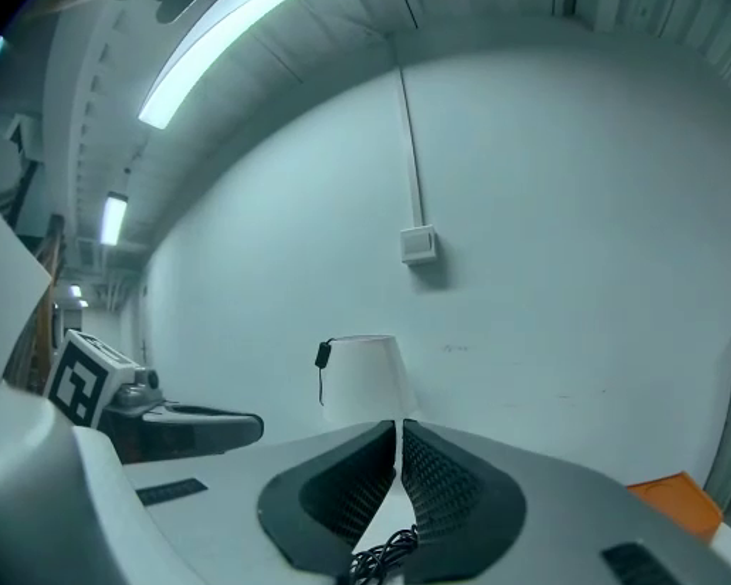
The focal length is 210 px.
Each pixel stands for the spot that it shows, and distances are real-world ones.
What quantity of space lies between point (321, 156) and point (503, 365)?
3.076 ft

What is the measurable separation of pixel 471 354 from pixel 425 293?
0.19 meters

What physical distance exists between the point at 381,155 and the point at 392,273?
15.94 inches

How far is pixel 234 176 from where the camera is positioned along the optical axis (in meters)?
1.13

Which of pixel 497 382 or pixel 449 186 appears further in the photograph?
pixel 449 186

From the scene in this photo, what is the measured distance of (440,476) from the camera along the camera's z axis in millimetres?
65

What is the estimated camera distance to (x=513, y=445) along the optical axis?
380 millimetres

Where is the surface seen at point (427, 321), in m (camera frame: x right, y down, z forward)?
(0.157, 0.073, 0.524)

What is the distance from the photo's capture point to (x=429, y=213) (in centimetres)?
55.0

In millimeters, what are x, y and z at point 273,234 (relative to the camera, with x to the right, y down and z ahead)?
(-379, -236, 859)

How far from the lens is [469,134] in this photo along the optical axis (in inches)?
20.23

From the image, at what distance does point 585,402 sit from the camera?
0.31m

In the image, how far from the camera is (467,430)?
0.44m

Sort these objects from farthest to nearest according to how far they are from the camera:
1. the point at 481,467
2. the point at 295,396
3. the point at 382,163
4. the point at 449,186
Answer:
the point at 295,396 > the point at 382,163 > the point at 449,186 > the point at 481,467

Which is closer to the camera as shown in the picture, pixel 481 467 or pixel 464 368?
pixel 481 467

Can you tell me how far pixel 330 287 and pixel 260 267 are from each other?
391 millimetres

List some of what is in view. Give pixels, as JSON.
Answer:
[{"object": "cord", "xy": [378, 562]}]

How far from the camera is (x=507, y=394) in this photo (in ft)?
1.34
